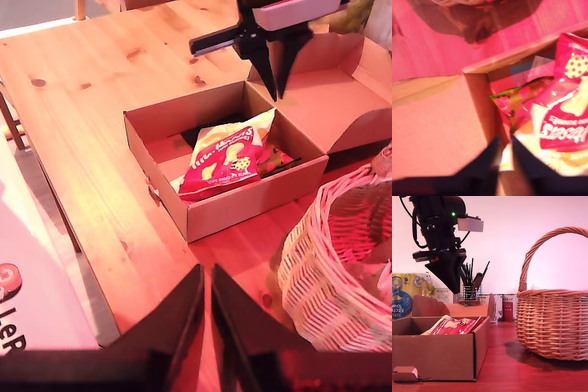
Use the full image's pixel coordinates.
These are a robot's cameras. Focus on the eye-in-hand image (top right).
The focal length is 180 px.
**How far away from the viewer does the spot at 555,51 sit?
[A] 13.8 inches
[B] 8.8 inches**
B

**Which is closer: the spot at 541,97, the green printed bag @ 529,92?
[A] the spot at 541,97
[B] the green printed bag @ 529,92**
A

**Depth of the red bag @ 582,106 from the viewer?
[A] 6.5 inches
[B] 10.4 inches**
A

**Compute the depth of the spot at 587,166 in camera coordinates.
[A] 3.8 inches
[B] 5.5 inches
[C] 8.1 inches
[D] 2.6 inches**
C

**Quick check: how far is the red bag @ 582,106 from the green printed bag @ 529,92?
[A] 8.4 inches
[B] 4.4 inches
[C] 2.3 inches**
C

**Tell me how far into the scene the spot at 579,42 sits, measured from the camera.
[A] 10.4 inches
[B] 3.5 inches
[C] 6.0 inches**
C

**Depth reading at the spot at 392,87?
[A] 11.5 inches
[B] 18.7 inches
[C] 4.4 inches
[D] 7.1 inches**
D

